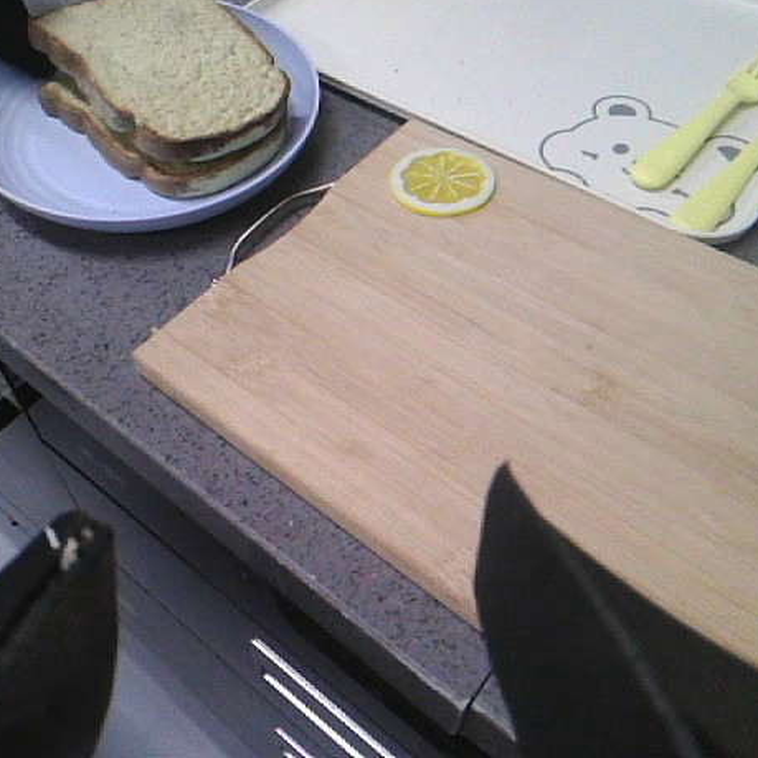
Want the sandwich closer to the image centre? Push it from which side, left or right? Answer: left
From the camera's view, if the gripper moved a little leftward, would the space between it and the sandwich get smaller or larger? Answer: smaller
